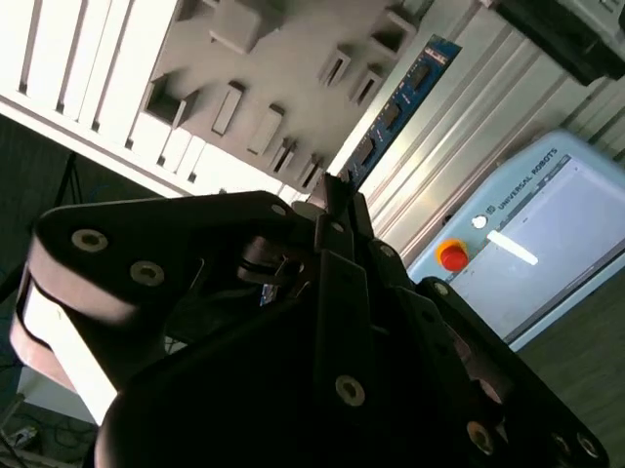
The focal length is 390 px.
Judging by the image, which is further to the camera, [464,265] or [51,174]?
[51,174]

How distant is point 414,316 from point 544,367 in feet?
7.34

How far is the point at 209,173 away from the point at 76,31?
0.624ft

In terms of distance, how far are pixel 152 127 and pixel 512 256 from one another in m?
0.45

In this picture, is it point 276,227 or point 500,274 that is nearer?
point 276,227

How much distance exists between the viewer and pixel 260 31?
252mm

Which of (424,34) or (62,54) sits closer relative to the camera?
(424,34)

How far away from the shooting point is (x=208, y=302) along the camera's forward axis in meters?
0.10

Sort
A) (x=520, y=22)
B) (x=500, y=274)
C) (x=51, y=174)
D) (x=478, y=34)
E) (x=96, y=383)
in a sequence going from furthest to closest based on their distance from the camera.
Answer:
(x=51, y=174), (x=500, y=274), (x=478, y=34), (x=520, y=22), (x=96, y=383)

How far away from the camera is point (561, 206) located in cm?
42.5

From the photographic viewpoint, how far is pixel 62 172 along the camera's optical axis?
136.1 cm

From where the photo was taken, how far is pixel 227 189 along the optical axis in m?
0.47

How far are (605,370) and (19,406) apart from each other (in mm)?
3072

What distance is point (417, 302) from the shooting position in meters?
0.10

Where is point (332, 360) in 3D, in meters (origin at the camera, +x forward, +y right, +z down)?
(0.070, 0.004, 0.024)

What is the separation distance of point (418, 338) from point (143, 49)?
0.41 metres

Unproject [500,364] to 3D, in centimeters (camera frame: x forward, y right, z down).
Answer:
(10.1, 5.0, 3.5)

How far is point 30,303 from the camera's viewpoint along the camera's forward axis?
78mm

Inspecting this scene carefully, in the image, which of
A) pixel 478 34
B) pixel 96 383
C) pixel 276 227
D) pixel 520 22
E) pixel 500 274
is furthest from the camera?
pixel 500 274

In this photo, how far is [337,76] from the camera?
374mm

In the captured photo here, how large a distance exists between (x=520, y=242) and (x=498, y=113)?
15.3cm

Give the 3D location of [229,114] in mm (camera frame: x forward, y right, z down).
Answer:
(406, -87, -122)

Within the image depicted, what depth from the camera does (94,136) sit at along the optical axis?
17.40 inches
